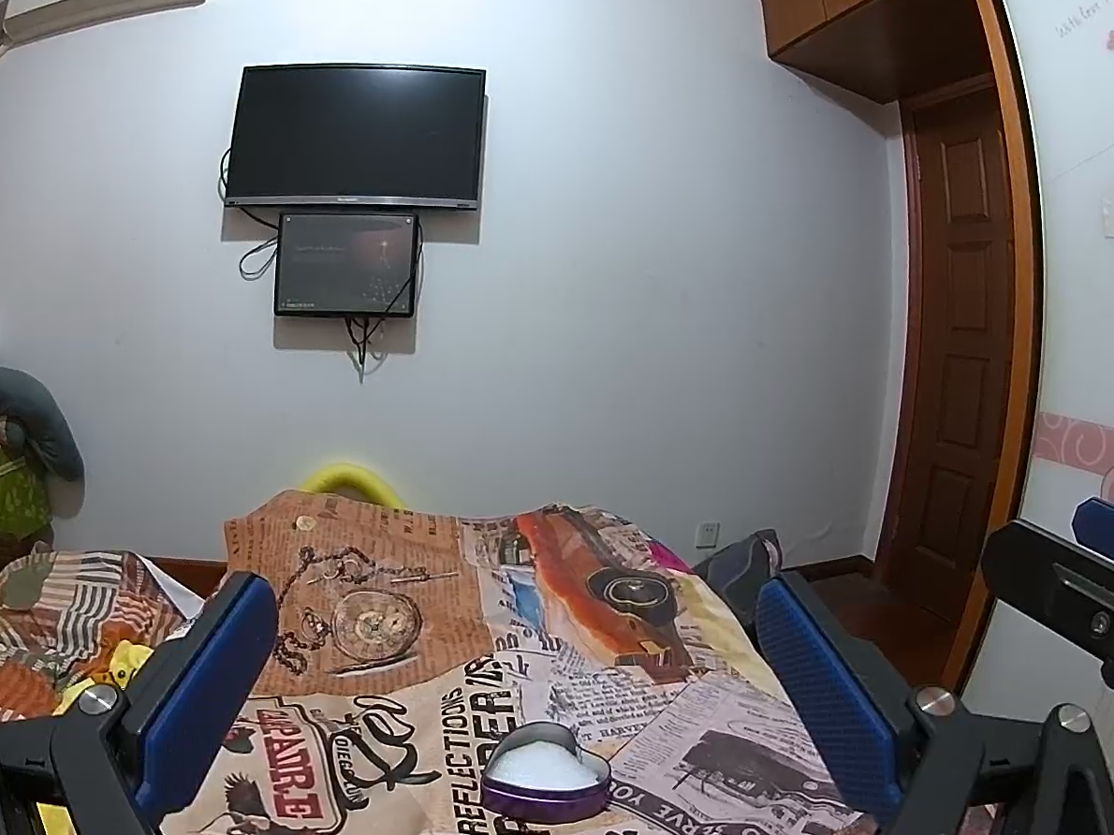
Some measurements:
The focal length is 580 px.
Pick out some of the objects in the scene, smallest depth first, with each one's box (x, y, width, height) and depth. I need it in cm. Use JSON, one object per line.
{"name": "purple heart-shaped tin", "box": [481, 722, 130, 103], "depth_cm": 34.9}
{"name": "black flat-screen television", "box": [226, 64, 260, 145], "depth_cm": 137.2}
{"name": "small black monitor", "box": [274, 212, 145, 106], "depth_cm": 144.0}
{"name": "brown wooden door", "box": [881, 89, 133, 535], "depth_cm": 156.0}

